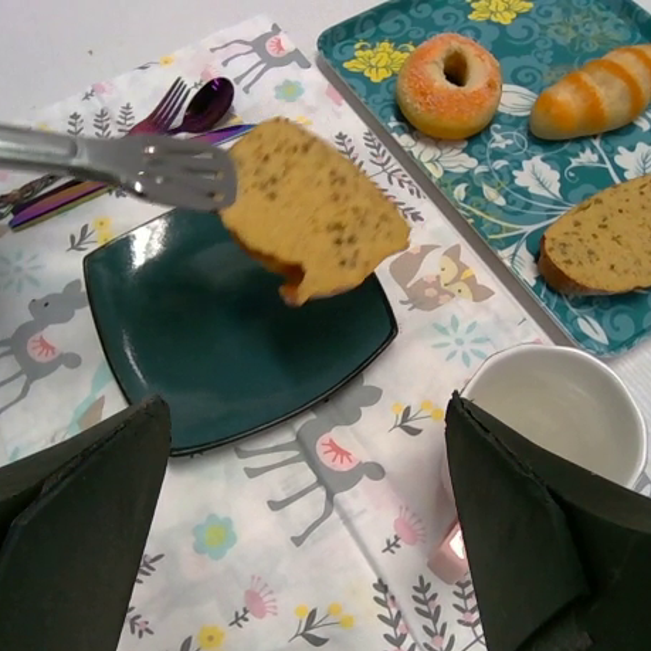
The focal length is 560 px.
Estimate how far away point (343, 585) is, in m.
0.323
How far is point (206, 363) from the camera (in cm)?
36.8
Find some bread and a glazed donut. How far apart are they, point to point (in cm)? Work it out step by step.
Bread: pixel (637, 233), depth ≈ 38.0 cm
Glazed donut: pixel (448, 81), depth ≈ 46.1 cm
Gap across the image ≈ 18.3 cm
Depth gap = 46.1 - 38.0 = 8.1 cm
Straight-line distance = sqrt(gap across the image^2 + depth gap^2) = sqrt(18.3^2 + 8.1^2) = 20.0 cm
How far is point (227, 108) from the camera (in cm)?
46.6
